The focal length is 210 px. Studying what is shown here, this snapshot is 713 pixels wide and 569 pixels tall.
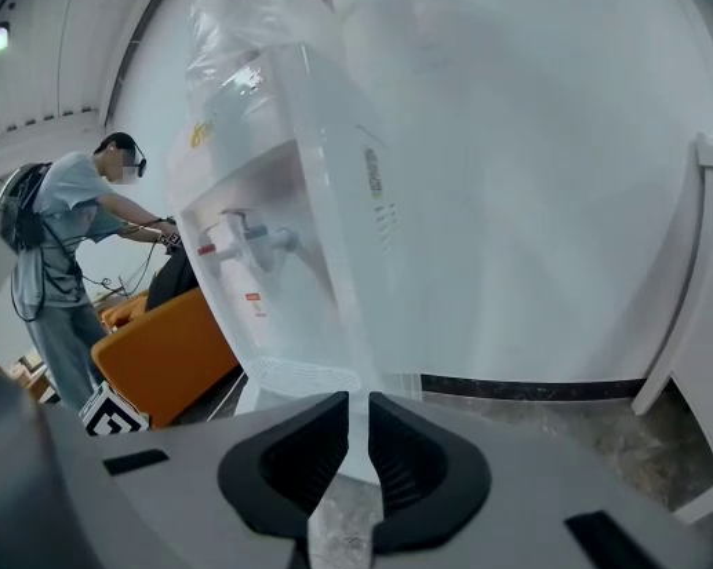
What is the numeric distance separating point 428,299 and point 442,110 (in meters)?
0.439

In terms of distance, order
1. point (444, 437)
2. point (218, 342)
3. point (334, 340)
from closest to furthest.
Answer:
point (444, 437)
point (334, 340)
point (218, 342)

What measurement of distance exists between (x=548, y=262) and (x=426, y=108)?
0.437 m

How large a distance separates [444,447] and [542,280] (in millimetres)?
541

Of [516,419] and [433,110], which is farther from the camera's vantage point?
[516,419]

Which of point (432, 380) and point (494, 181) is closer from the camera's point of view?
point (494, 181)

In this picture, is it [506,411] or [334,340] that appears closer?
[334,340]

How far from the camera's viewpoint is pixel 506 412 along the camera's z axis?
0.507 metres

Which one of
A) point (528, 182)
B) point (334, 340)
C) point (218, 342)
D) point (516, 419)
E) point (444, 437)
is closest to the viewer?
point (444, 437)

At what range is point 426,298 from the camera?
52.0 centimetres

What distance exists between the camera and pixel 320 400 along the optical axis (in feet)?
0.301

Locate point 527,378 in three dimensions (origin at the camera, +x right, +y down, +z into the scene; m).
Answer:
(0.526, 0.283, 0.495)

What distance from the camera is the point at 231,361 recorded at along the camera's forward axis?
764 millimetres

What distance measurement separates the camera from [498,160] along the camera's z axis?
0.349 m

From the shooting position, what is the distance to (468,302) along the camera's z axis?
0.485m

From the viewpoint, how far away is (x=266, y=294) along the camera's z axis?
0.908 feet

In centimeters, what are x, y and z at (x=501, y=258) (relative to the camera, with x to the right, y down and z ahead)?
(33.1, -6.3, 42.0)

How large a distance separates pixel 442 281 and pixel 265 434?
1.630 feet

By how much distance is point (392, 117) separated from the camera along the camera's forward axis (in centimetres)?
39.1

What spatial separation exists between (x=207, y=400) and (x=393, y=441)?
0.898 m

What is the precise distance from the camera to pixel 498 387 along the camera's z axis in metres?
0.538

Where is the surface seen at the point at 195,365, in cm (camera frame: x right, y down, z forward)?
(-60.4, 29.5, 63.6)

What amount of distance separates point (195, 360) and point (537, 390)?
1.193 meters
